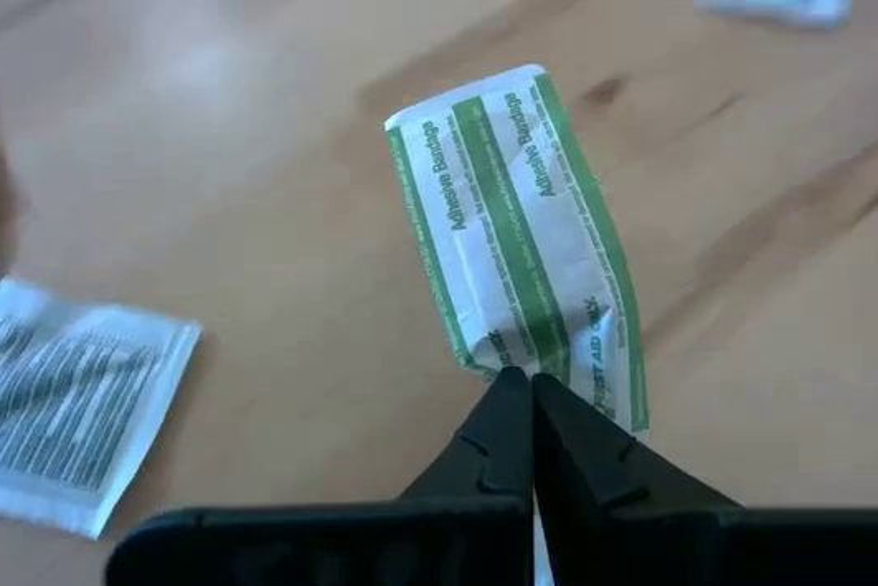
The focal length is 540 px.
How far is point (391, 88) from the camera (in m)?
0.17
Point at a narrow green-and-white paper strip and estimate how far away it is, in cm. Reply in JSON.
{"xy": [520, 246], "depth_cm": 11.1}
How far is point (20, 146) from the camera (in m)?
0.16
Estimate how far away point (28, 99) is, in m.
0.17
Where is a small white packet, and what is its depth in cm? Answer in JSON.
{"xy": [70, 368], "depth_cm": 13.6}
